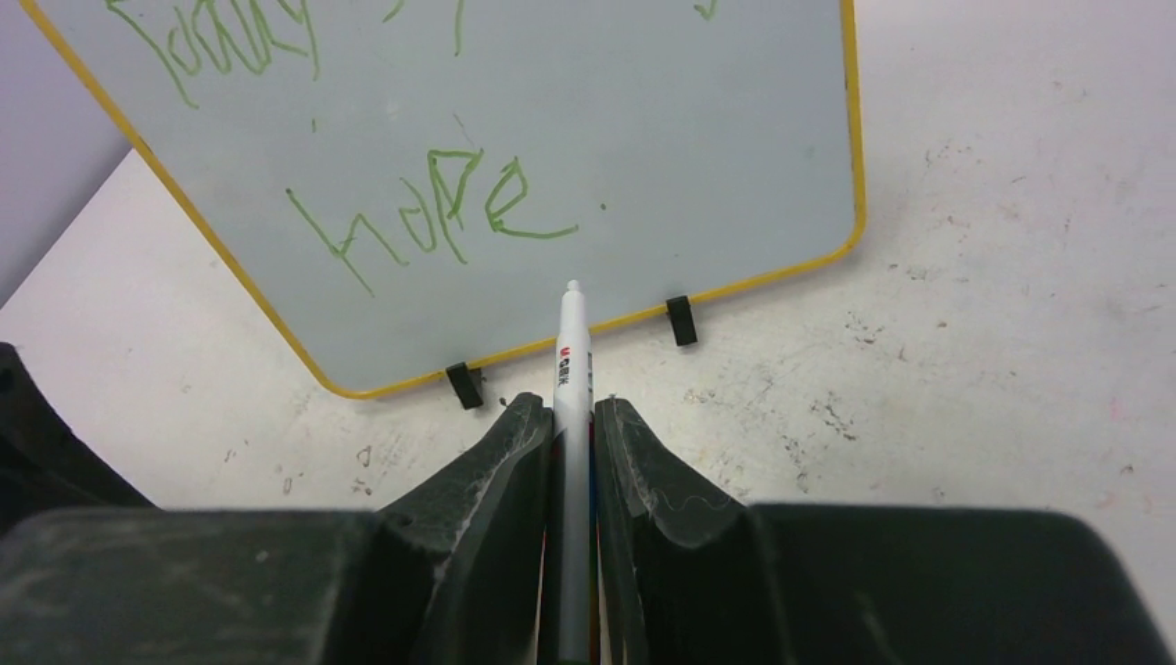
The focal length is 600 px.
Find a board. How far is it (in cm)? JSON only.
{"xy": [426, 158], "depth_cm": 30.8}
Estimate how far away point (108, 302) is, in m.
0.546
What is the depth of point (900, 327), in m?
0.347
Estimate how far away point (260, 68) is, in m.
0.279
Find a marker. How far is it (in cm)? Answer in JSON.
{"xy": [569, 615], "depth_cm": 10.0}
